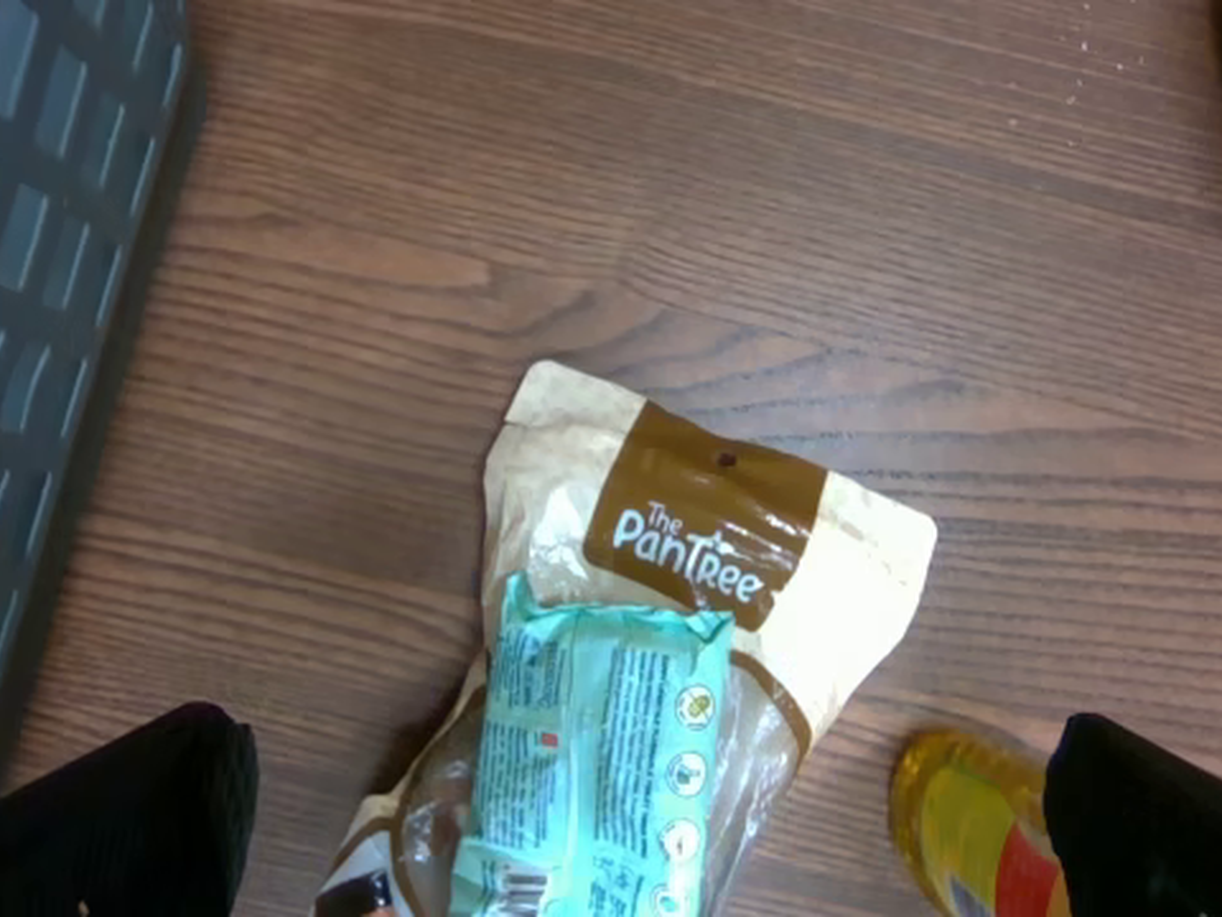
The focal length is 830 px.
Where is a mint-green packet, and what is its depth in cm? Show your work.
Position in the image: (586, 841)
Edge pixels: (483, 744), (713, 770)
Apparent span = √((713 − 483)² + (770 − 744)²) = 231 px
Real span ≈ 6.9 cm
Distance from the camera = focal length × real span / apparent span = 830 × 6.9 / 231 = 24.8 cm
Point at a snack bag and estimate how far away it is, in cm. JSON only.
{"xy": [653, 513], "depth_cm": 27.1}
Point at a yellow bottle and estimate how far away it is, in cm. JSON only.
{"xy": [966, 801], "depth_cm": 26.1}
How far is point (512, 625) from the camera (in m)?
0.25
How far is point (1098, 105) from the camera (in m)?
0.33
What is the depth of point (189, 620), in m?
0.29
